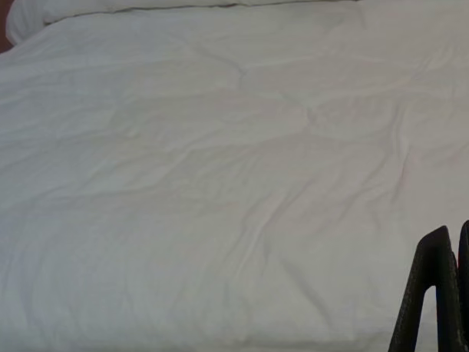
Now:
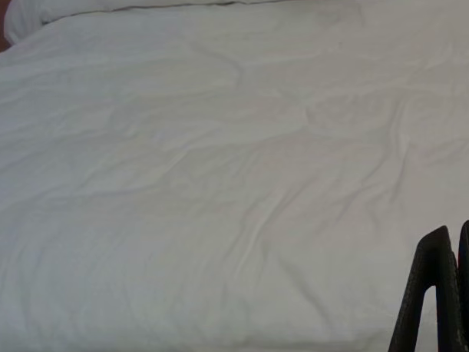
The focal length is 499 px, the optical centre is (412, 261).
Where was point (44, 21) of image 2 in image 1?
[46, 21]
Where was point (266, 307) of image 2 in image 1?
[268, 306]
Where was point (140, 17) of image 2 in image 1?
[142, 18]
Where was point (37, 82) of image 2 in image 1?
[40, 83]
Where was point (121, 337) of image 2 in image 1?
[123, 335]
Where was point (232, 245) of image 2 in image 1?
[233, 245]
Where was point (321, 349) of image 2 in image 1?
[322, 348]
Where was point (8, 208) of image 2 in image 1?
[11, 207]
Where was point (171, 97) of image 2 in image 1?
[173, 98]
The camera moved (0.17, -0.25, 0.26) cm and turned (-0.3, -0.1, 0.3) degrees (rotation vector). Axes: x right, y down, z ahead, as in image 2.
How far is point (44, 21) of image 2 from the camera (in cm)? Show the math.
Match in image 1: (46, 21)
Lens distortion: too large to triangulate
Depth ~ 106.8 cm
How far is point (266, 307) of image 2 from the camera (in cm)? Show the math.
Match in image 1: (268, 306)
Lens distortion: small
Without the rotation = (268, 306) rotated by (0.3, 0.1, -0.3) degrees = (269, 304)
Disparity in x = 269 - 266 = 3 px, too small to triangulate
Depth ~ 47.2 cm
